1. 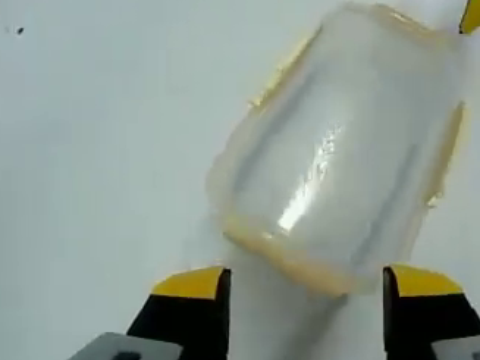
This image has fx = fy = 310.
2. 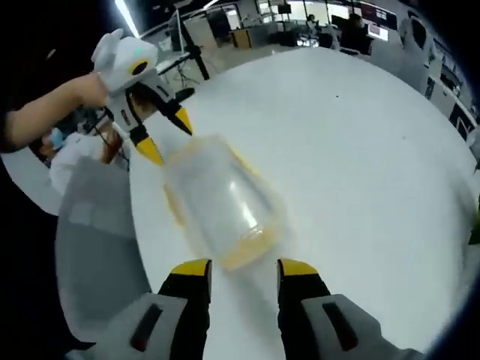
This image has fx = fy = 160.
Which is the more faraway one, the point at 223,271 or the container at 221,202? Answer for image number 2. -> Probably the container at 221,202.
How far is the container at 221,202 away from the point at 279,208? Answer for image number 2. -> That's roughly 9.2 centimetres.
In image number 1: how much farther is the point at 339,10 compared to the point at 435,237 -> That's about 6.5 centimetres.
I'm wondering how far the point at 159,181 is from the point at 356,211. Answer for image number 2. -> My estimate is 38.2 centimetres.
